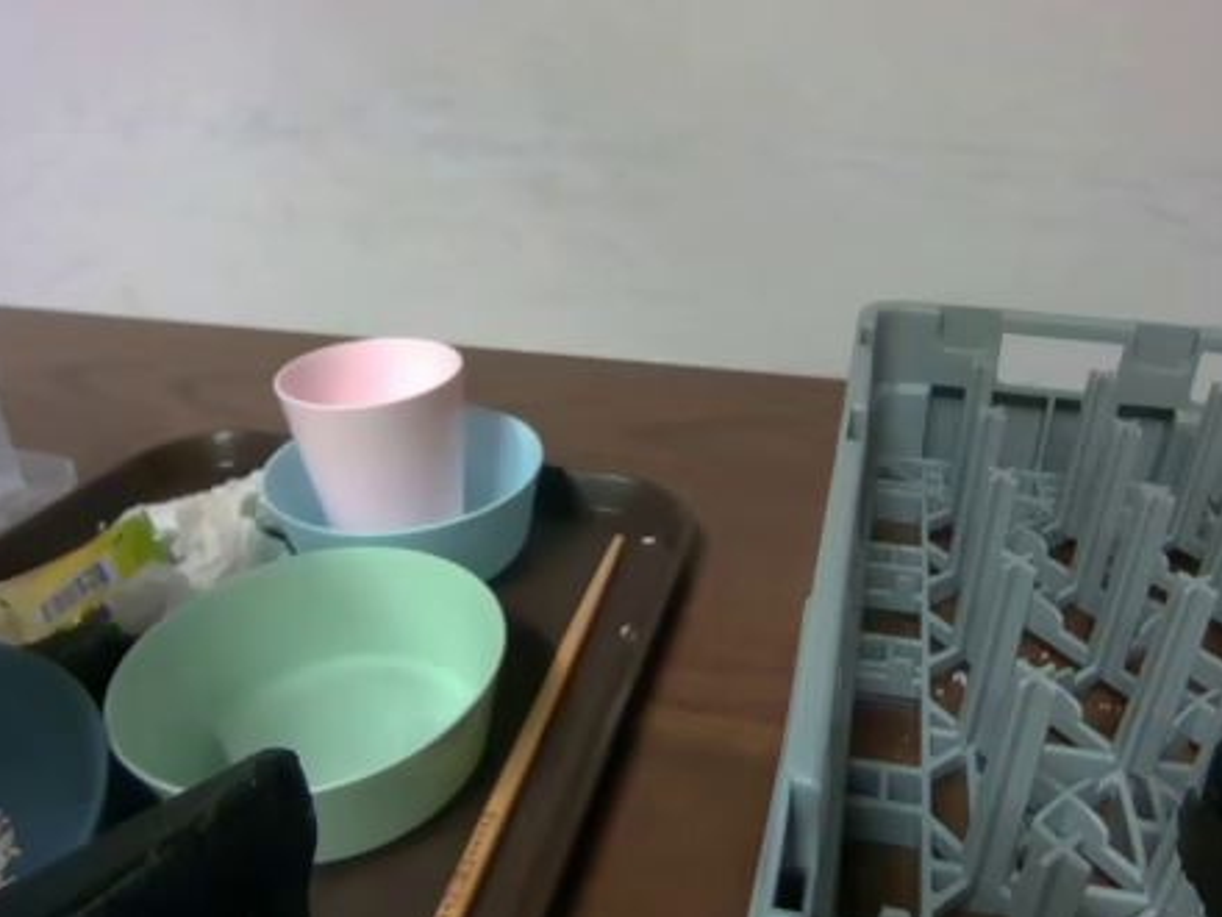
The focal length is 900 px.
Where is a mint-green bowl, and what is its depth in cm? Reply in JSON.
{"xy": [329, 657], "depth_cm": 33.9}
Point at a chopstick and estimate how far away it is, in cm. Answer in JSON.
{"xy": [470, 873], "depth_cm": 27.0}
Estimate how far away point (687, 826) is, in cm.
29.3
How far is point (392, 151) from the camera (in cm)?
59.0
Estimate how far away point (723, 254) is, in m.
0.58
